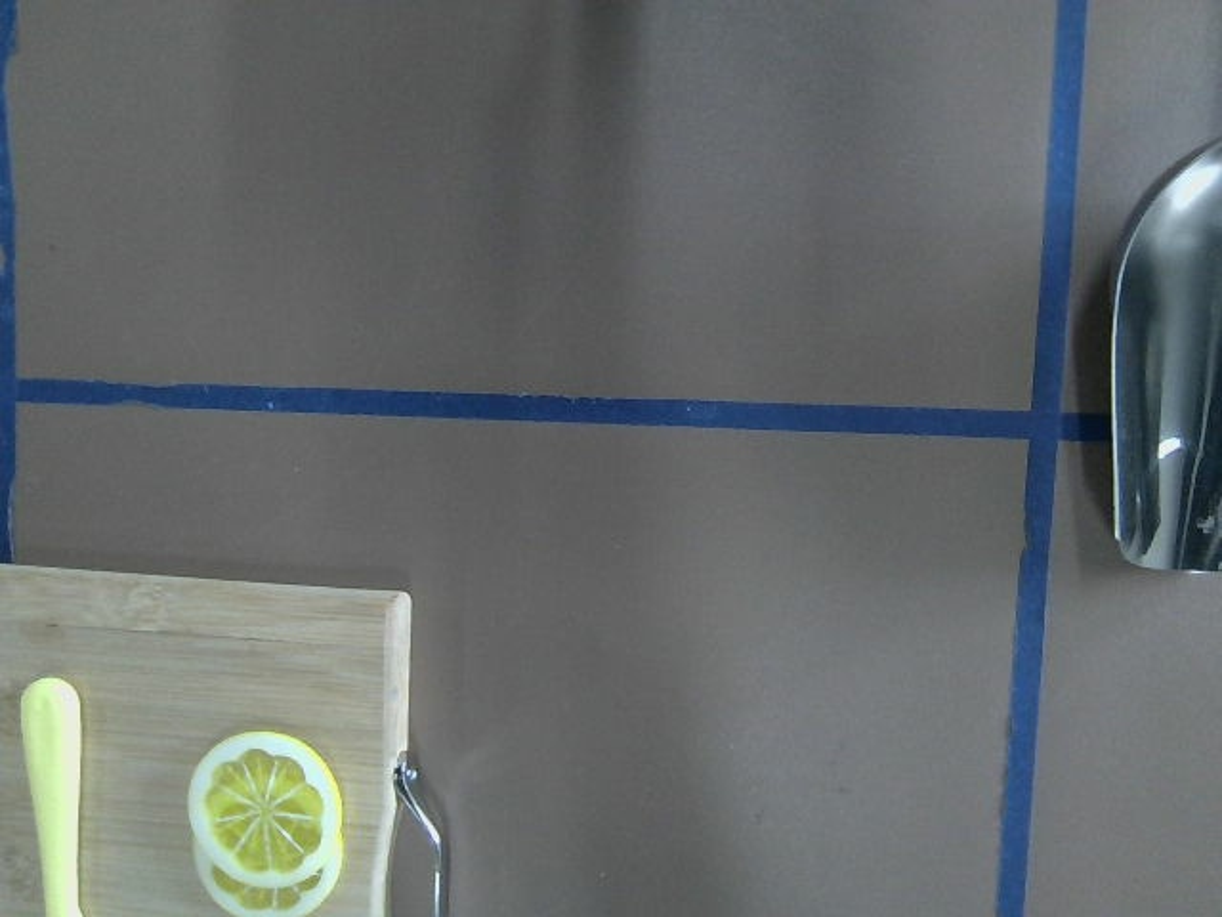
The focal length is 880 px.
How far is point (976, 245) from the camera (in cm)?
31.3
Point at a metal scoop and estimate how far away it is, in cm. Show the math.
Location: (1169, 272)
Opposite edges: (1166, 176), (1166, 568)
Size in pixels = 568 − 176 = 392 px
Real size ≈ 12.9 cm
Distance from the camera = focal length × real size ÷ size in pixels = 880 × 12.9 ÷ 392 = 29.0 cm
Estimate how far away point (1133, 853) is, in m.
0.320
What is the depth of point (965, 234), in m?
0.313
